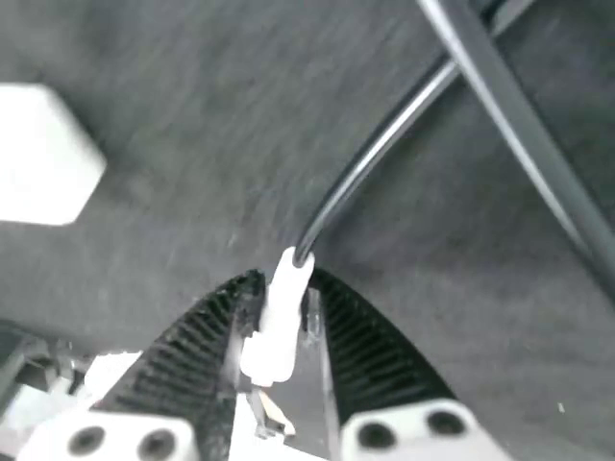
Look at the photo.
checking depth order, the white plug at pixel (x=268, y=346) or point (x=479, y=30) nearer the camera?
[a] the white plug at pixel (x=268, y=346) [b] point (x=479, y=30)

[b]

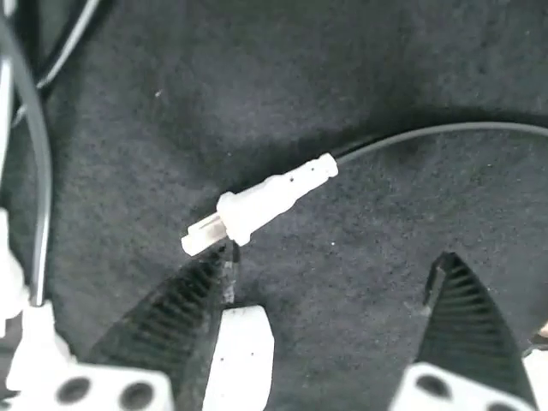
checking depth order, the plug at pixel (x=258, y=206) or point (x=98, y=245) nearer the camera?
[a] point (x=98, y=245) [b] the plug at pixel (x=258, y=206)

[b]

